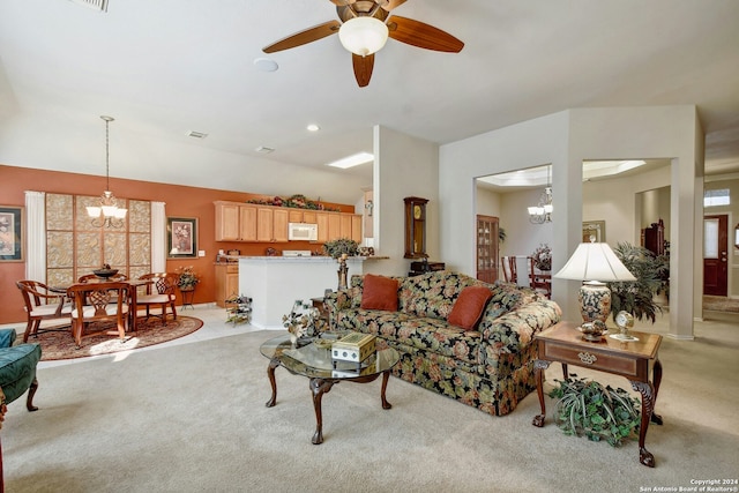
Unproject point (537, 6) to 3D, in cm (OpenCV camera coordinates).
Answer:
(127, -181, 248)

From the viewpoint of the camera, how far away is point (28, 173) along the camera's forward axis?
5305 millimetres

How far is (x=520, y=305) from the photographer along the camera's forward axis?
2777 millimetres

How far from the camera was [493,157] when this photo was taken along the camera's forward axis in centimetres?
521

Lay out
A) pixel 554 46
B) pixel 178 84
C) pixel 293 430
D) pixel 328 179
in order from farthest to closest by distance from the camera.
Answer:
pixel 328 179, pixel 178 84, pixel 554 46, pixel 293 430

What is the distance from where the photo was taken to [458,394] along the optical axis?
2.54 metres

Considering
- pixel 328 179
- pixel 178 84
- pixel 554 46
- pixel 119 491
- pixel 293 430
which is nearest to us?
pixel 119 491

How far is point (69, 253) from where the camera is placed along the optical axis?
558cm

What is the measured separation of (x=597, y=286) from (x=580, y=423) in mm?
907

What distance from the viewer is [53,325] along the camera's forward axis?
4.56 meters

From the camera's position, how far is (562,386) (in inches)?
92.1

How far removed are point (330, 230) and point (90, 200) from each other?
4732 mm

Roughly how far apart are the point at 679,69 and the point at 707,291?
733 centimetres

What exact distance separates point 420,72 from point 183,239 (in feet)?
18.5

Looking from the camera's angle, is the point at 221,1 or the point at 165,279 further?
the point at 165,279

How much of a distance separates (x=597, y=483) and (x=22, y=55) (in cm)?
559

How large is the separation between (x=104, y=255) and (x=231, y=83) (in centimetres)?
437

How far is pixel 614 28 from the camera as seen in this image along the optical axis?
8.93 feet

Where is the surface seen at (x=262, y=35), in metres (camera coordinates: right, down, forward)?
(-0.92, -1.82, 2.83)

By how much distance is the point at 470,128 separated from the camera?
5.09 m

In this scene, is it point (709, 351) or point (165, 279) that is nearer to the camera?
point (709, 351)

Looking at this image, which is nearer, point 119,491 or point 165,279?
point 119,491

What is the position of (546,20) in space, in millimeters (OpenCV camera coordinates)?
(1414, -1806, 2625)
